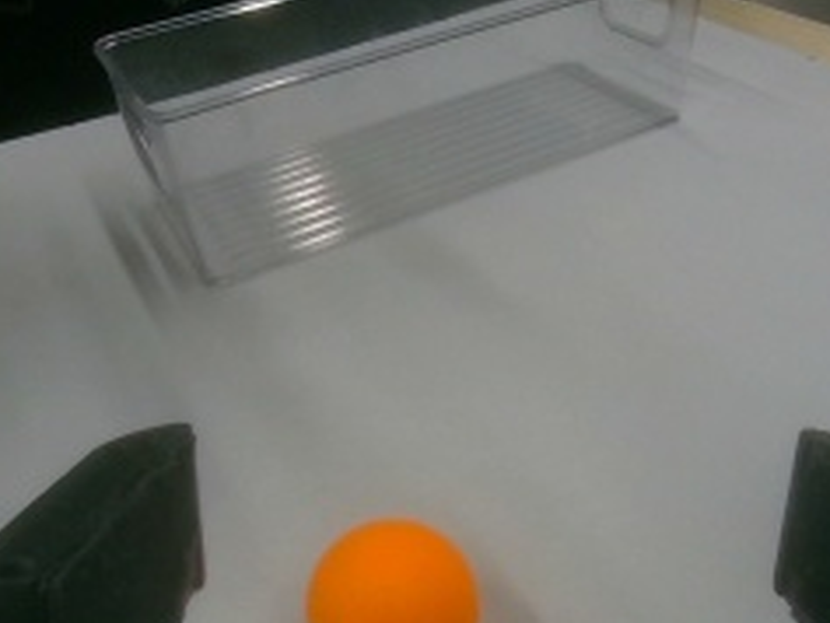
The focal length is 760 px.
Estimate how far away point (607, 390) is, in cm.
25.5
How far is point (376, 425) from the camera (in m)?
0.251
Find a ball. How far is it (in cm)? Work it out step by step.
Location: (390, 610)
Endpoints: (306, 610), (478, 610)
Size in pixels = 478 − 306 = 172 px
Actual size ≈ 3.8 cm
Depth = focal length × actual size ÷ size in pixels = 760 × 3.8 ÷ 172 = 16.8 cm
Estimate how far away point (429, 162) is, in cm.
32.8
